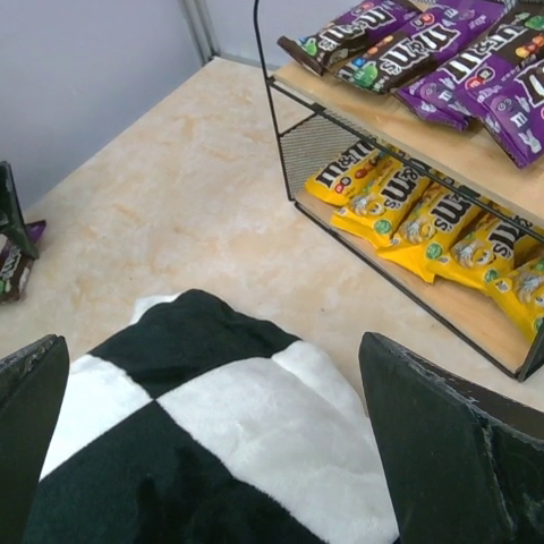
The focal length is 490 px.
How much reach is still needed along the approach axis to get level with the purple candy bag @ x=368, y=23? Answer: 342 mm.
How much reach is still needed along the approach axis to get level with the yellow candy bag @ x=348, y=175? Answer: 340 mm.
Is the purple candy bag @ x=368, y=23 on the left or right of the gripper as seen in the photo? Answer: Right.
